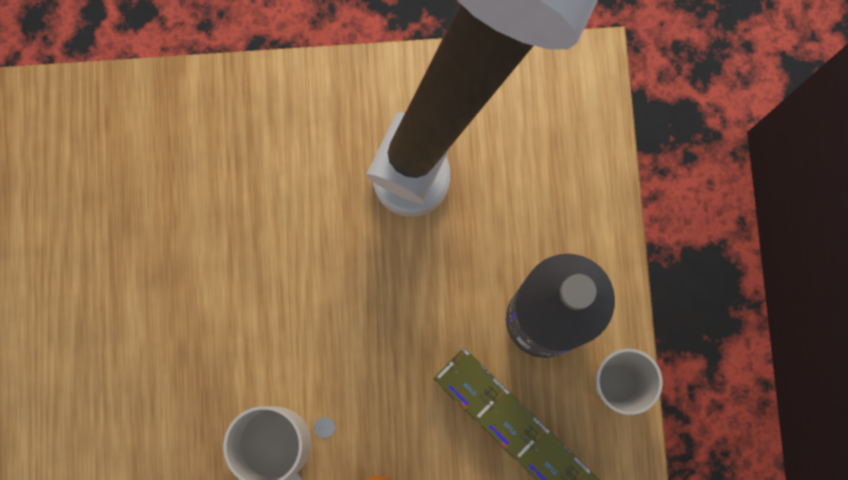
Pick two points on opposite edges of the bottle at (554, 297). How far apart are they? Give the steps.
Actual size ≈ 8.3 cm
Edges: (538, 265), (578, 345)
Size in pixels = √((578 − 538)² + (345 − 265)²) = 89 px
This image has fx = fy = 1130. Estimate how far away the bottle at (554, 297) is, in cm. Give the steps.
Distance from the camera = focal length × actual size ÷ size in pixels = 1130 × 8.3 ÷ 89 = 105.4 cm
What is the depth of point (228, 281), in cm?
130.0
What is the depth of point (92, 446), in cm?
127.3
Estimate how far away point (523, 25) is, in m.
0.569
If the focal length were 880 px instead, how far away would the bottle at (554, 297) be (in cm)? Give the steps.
Distance from the camera = focal length × actual size ÷ size in pixels = 880 × 8.3 ÷ 89 = 82.1 cm
